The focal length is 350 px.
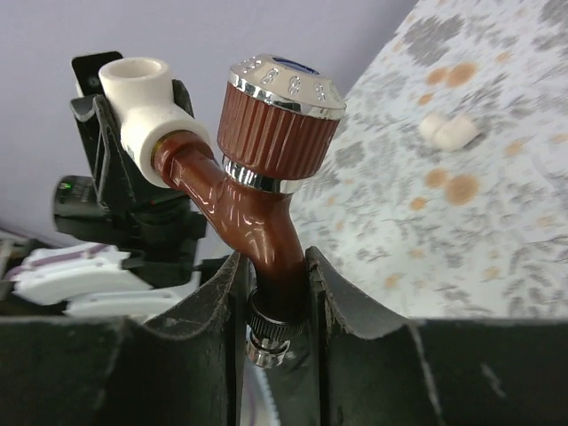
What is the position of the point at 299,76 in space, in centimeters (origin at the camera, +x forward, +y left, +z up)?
(10.3, -0.5, 4.1)

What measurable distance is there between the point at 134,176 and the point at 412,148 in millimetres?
394

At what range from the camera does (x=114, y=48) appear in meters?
0.57

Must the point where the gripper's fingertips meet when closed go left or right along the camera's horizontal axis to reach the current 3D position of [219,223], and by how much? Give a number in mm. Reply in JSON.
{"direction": "left", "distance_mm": 21}

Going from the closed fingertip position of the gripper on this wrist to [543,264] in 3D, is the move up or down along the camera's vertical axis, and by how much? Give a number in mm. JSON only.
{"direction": "down", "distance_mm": 28}

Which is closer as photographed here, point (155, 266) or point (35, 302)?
point (155, 266)

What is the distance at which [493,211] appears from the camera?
0.36m

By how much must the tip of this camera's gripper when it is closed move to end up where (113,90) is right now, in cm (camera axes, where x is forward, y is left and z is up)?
(1.7, 8.0, 7.7)

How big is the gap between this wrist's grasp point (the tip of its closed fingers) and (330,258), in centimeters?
38.7

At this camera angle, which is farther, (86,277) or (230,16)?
(230,16)

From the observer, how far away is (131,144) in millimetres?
169

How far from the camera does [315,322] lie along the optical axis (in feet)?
0.33

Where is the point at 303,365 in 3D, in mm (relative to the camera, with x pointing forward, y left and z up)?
(473, -28, -206)

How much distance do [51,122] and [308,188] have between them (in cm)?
46.8

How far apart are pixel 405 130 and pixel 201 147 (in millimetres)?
424

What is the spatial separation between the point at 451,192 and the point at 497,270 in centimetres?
11.1

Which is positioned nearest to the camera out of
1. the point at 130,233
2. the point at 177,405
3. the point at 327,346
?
the point at 177,405

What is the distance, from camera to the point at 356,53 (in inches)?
27.70

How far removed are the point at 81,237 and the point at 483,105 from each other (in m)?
0.48

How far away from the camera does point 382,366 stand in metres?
0.05

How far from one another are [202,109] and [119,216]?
40.4 cm

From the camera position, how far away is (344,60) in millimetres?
704

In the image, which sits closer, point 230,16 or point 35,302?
point 35,302

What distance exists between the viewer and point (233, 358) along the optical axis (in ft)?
0.29

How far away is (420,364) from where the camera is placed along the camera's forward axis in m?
0.04

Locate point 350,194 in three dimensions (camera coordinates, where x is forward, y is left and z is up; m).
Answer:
(0.550, -0.107, 0.031)

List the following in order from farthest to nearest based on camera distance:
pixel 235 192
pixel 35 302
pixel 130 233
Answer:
pixel 35 302 → pixel 130 233 → pixel 235 192
